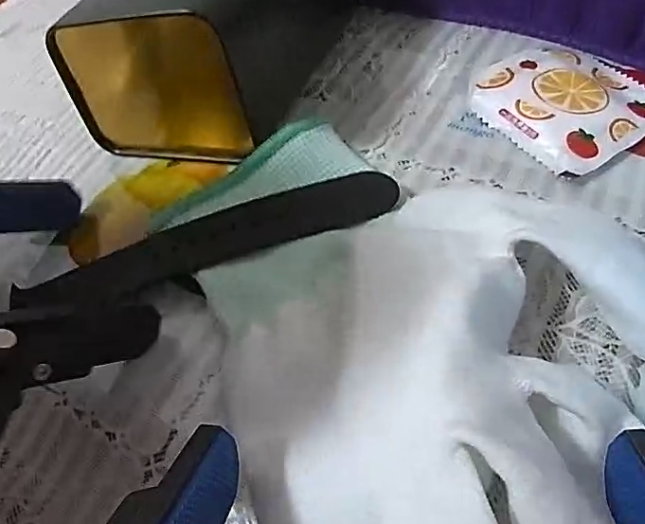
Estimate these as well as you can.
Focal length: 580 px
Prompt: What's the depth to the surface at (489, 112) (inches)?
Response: 7.7

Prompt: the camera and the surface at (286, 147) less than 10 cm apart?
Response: No

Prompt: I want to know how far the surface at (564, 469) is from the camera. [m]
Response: 0.093

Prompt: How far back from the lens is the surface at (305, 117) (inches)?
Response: 8.4

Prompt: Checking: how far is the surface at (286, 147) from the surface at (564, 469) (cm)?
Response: 13.2

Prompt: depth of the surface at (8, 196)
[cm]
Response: 18.1

